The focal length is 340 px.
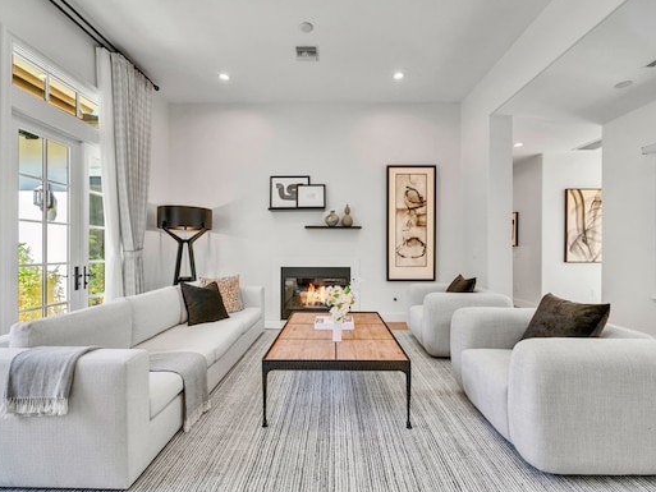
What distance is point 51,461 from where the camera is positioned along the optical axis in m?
1.49

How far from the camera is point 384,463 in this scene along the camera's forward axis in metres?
1.69

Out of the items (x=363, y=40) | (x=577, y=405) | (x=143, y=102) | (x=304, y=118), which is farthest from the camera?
(x=304, y=118)

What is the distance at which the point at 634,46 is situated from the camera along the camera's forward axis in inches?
101

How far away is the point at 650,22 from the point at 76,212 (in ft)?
15.8

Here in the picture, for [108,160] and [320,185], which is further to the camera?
[320,185]

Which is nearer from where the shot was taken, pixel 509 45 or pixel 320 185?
pixel 509 45

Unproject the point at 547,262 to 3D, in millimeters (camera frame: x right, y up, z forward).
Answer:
(3862, -293, 5871)

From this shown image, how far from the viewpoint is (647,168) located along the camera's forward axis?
3.67 m

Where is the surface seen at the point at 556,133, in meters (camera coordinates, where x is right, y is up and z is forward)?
(3.32, 1.63, 4.86)

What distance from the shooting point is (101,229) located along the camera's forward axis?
357 centimetres

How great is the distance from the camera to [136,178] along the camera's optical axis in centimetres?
384

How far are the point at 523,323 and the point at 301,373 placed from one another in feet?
5.84

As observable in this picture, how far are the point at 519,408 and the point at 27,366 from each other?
88.3 inches

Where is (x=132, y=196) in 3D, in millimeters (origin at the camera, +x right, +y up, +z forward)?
(-2174, 553, 3745)

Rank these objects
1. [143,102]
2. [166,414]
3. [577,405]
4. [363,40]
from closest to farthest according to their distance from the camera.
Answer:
[577,405], [166,414], [363,40], [143,102]

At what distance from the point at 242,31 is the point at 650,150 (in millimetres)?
4392

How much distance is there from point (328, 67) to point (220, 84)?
1452 millimetres

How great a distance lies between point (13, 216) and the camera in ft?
7.97

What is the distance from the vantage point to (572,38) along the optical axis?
2.55m

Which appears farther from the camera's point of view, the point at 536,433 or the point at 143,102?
the point at 143,102

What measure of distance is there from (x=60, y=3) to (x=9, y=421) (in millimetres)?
3220

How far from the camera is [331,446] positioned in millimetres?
1833
